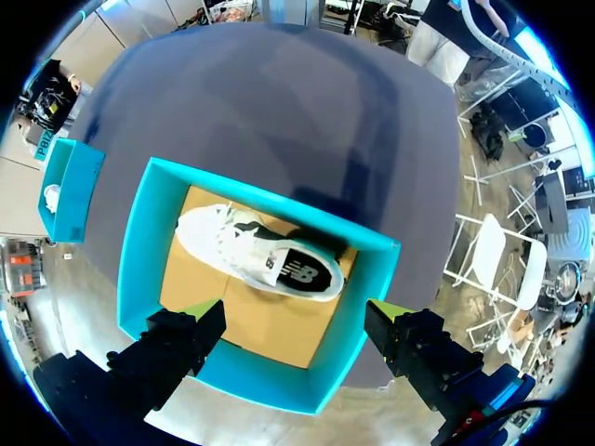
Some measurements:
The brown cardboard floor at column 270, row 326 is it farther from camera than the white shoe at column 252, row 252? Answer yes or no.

Yes.

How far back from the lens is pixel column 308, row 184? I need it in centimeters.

36 centimeters.

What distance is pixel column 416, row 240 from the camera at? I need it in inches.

It's about 14 inches away.

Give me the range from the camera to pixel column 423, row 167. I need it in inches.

Estimated at 15 inches.

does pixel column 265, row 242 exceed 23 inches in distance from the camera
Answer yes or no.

No.

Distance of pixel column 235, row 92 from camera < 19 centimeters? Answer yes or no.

No.

